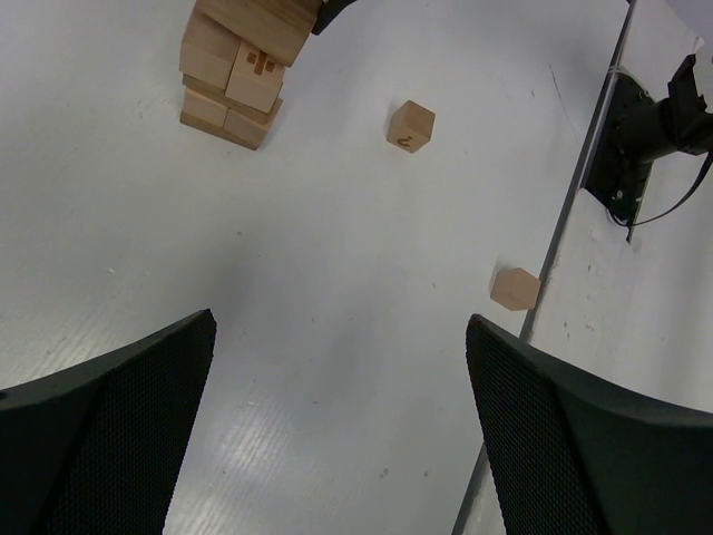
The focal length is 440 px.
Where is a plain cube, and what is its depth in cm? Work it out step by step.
Location: (256, 77)
Endpoints: (233, 68), (279, 87)
Size in the image = sqrt((279 - 233)^2 + (87 - 68)^2) = 50 px
Real size: about 2.8 cm
Depth = focal length * real size / size in the image = 440 * 2.8 / 50 = 24.6 cm
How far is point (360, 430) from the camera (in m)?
0.349
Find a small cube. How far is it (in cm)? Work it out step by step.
Location: (412, 123)
Endpoints: (401, 147), (422, 106)
Size in the image = sqrt((422 - 401)^2 + (147 - 106)^2) = 46 px
Real size: about 3.9 cm
Depth = focal length * real size / size in the image = 440 * 3.9 / 46 = 37.3 cm
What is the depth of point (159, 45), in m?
0.329
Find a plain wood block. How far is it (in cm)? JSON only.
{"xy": [208, 47], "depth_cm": 24.7}
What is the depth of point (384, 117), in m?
0.406
